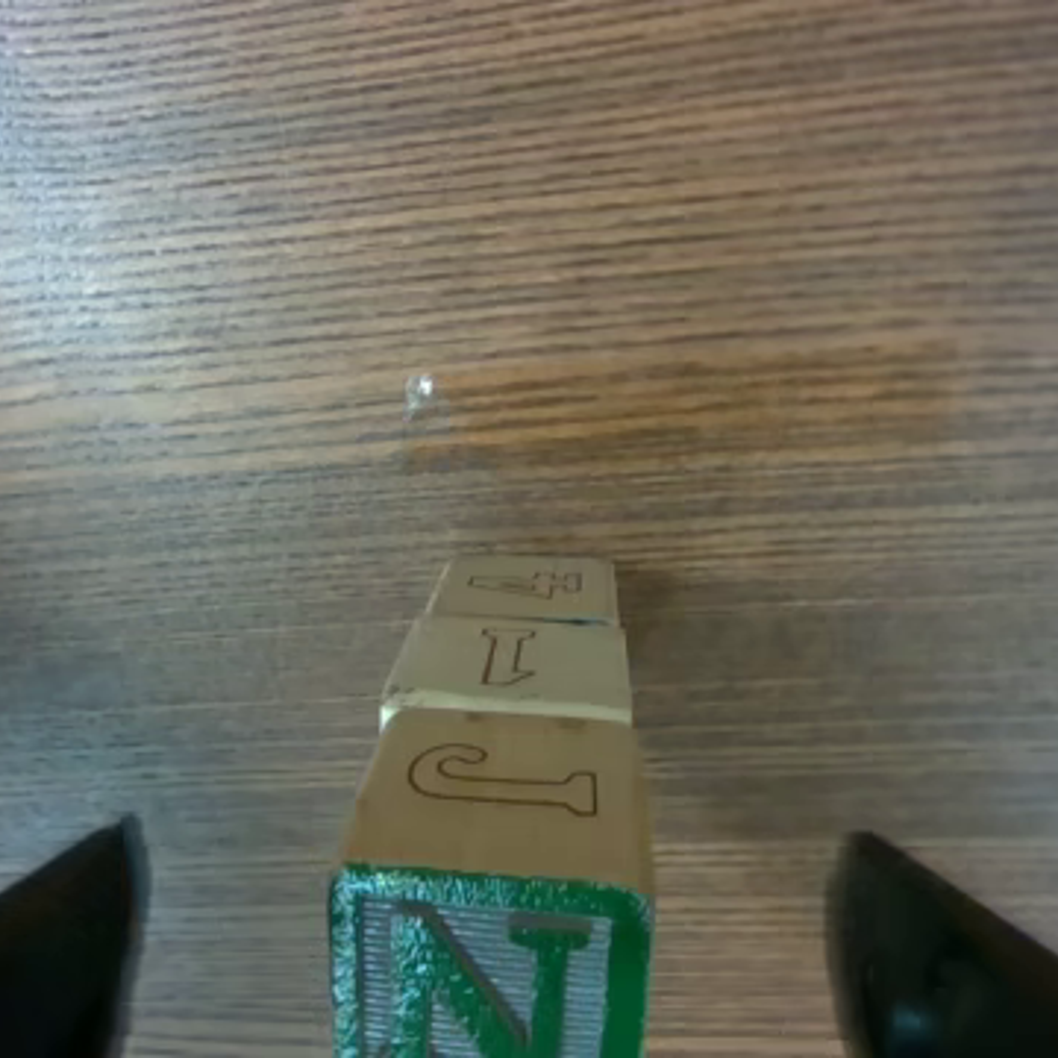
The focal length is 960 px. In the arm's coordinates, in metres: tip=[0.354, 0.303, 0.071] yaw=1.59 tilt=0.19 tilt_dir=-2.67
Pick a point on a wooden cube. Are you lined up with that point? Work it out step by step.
Wooden cube: at (492, 883)
Spot straight below the gripper: (485, 876)
Error right in the image ≈ 0.001 m
Error up in the image ≈ 0.006 m
Image right, in the arm's axes = (cos(yaw), sin(yaw)) = (cos(1.59), sin(1.59)) = (-0.019, 1.000)
Image up, in the arm's axes = (-sin(yaw), cos(yaw)) = (-1.000, -0.019)
Move = error right × image right + error up × image up = 0.001 × (-0.019, 1.000) + 0.006 × (-1.000, -0.019) = (-0.006, 0.001) m
New position = tip + move = (0.354, 0.303) + (-0.006, 0.001) = (0.348, 0.304) m
Distance to move = √((-0.006)² + 0.001²) = 0.006 m
Lined up (within 0.02 m)? 0.006 < 0.02, so yes
